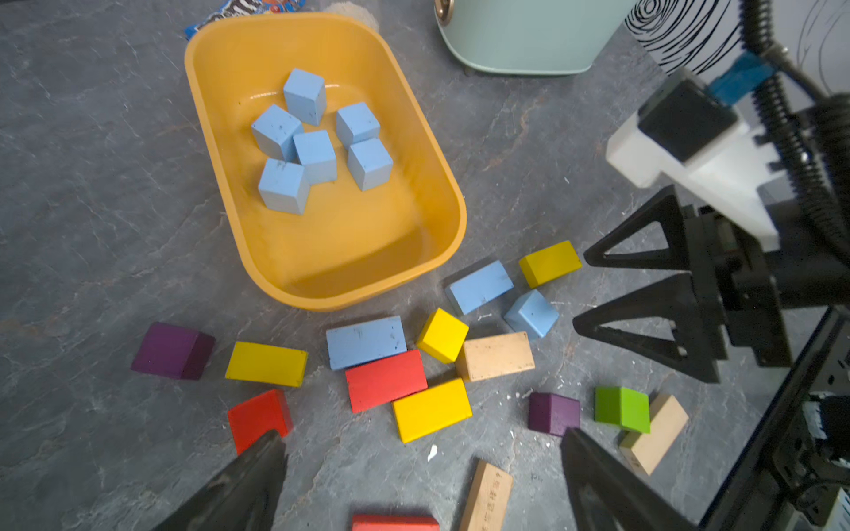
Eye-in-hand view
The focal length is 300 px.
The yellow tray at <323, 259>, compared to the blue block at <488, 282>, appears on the left side in the image.
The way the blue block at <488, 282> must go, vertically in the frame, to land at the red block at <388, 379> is down.
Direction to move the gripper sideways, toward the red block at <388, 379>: left.
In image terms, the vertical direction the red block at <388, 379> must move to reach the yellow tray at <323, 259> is up.
